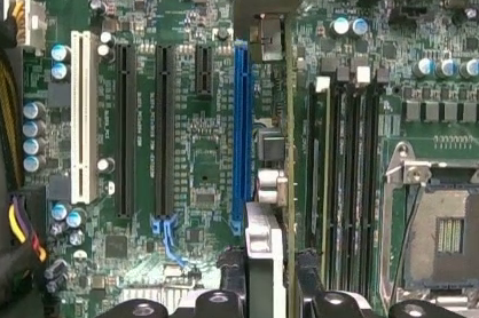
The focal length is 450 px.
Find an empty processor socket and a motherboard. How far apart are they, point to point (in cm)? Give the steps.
Empty processor socket: at (446, 232), depth: about 24.7 cm
Motherboard: at (186, 171), depth: about 24.0 cm
Difference across the image: about 14.6 cm
Depth difference = 24.7 - 24.0 = 0.7 cm
Distance = sqrt(difference across the image^2 + depth difference^2) = sqrt(14.6^2 + 0.7^2) = 14.6 cm
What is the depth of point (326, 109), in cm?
21.2
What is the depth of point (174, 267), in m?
0.241
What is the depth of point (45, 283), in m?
0.230
